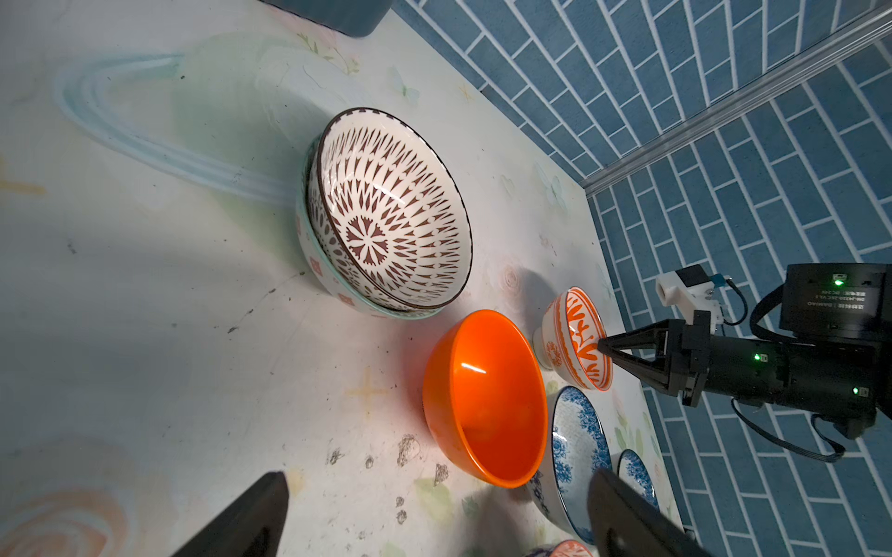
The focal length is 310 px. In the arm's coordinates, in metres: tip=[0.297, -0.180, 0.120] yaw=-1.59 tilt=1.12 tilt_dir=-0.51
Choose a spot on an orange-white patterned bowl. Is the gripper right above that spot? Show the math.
Orange-white patterned bowl: pixel (568, 335)
Going straight down, the gripper lands at: (291, 468)
Offset right in the image ≈ 0.237 m
Offset up in the image ≈ 0.111 m
Image right, in the arm's axes = (cos(yaw), sin(yaw)) = (cos(-1.59), sin(-1.59)) = (-0.019, -1.000)
Image up, in the arm's axes = (-sin(yaw), cos(yaw)) = (1.000, -0.019)
Move = offset right × image right + offset up × image up = 0.237 × (-0.019, -1.000) + 0.111 × (1.000, -0.019) = (0.106, -0.239) m
Target = tip + move = (0.297, -0.180) + (0.106, -0.239) = (0.403, -0.419) m
Distance to move = √(0.106² + (-0.239)²) = 0.261 m
Lined up (within 0.02 m)? 0.261 ≥ 0.02, so no
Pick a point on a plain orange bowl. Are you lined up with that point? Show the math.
Plain orange bowl: pixel (484, 389)
Going straight down, the gripper lands at: (291, 468)
Offset right in the image ≈ 0.138 m
Offset up in the image ≈ 0.052 m
Image right, in the arm's axes = (cos(yaw), sin(yaw)) = (cos(-1.59), sin(-1.59)) = (-0.019, -1.000)
Image up, in the arm's axes = (-sin(yaw), cos(yaw)) = (1.000, -0.019)
Move = offset right × image right + offset up × image up = 0.138 × (-0.019, -1.000) + 0.052 × (1.000, -0.019) = (0.049, -0.139) m
Target = tip + move = (0.297, -0.180) + (0.049, -0.139) = (0.346, -0.319) m
Distance to move = √(0.049² + (-0.139)²) = 0.147 m
Lined up (within 0.02 m)? 0.147 ≥ 0.02, so no
